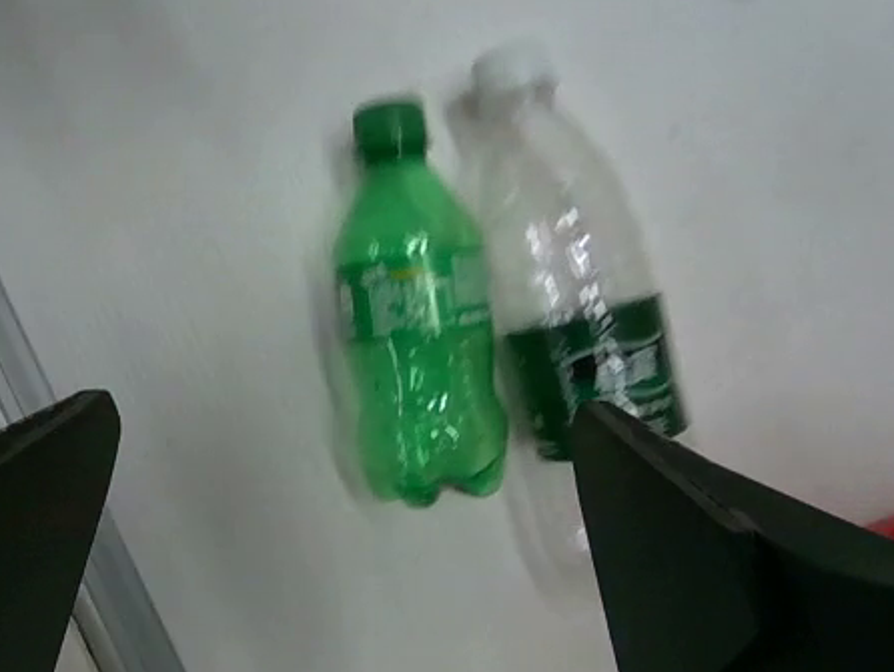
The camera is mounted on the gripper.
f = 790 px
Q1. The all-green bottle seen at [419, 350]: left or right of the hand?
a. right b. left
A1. a

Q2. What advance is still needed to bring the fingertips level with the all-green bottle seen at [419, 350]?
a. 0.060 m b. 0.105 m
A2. b

